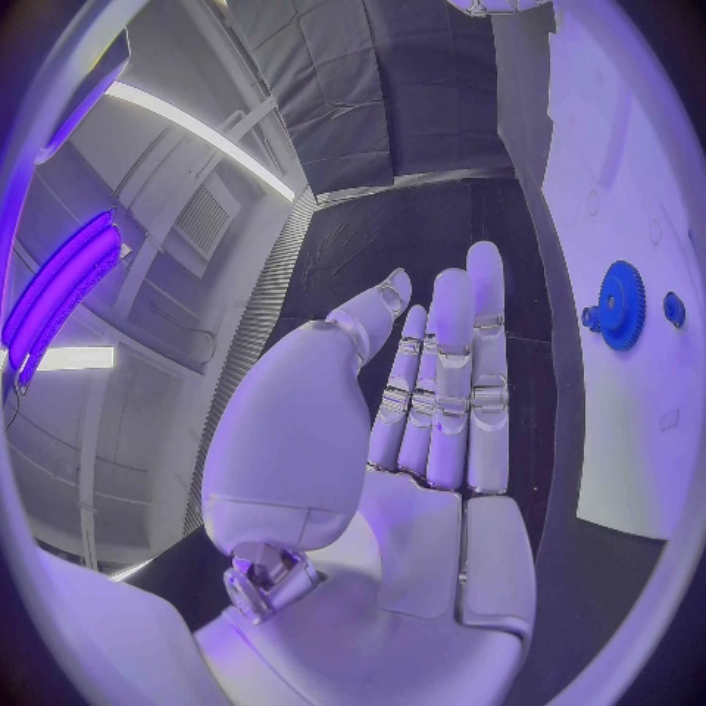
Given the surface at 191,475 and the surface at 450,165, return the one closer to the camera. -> the surface at 450,165
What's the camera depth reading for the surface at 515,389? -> 22 in
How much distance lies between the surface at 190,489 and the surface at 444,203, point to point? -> 88 in
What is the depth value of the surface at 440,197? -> 36 in
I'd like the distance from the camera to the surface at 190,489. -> 41 in
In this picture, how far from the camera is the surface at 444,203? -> 35 in
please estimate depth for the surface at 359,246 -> 41 in
